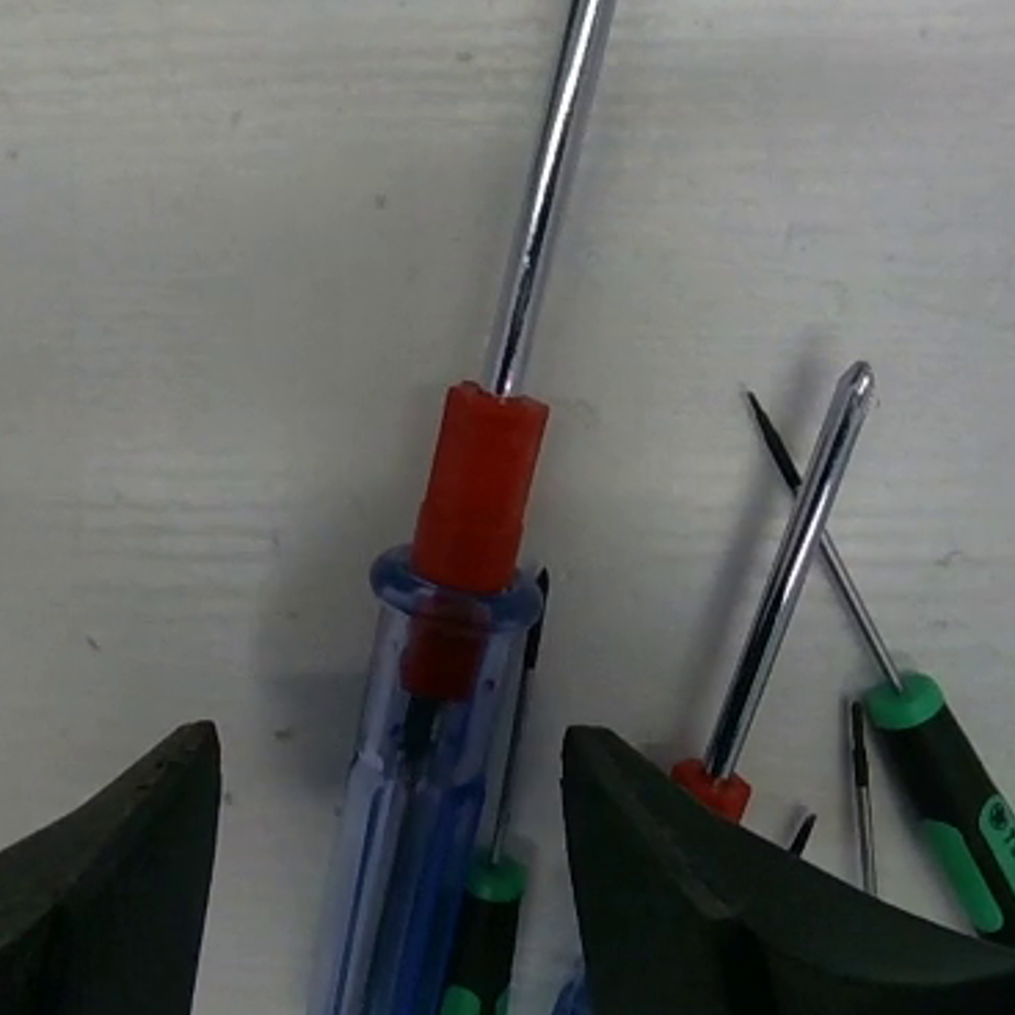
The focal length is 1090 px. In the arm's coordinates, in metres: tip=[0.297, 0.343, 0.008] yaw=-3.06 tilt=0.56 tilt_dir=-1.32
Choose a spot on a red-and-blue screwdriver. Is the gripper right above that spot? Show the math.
Red-and-blue screwdriver: pixel (423, 889)
Going straight down, the gripper lands at: (387, 755)
Error right in the picture ≈ 0.005 m
Error up in the picture ≈ -0.022 m
Picture right, in the arm's axes = (cos(yaw), sin(yaw)) = (cos(-3.06), sin(-3.06)) = (-0.997, -0.082)
Picture up, in the arm's axes = (-sin(yaw), cos(yaw)) = (0.082, -0.997)
Move = error right × picture right + error up × picture up = 0.005 × (-0.997, -0.082) + (-0.022) × (0.082, -0.997) = (-0.007, 0.022) m
Target = tip + move = (0.297, 0.343) + (-0.007, 0.022) = (0.290, 0.365) m
Distance to move = √((-0.007)² + 0.022²) = 0.023 m
Lined up (within 0.02 m)? 0.023 ≥ 0.02, so no
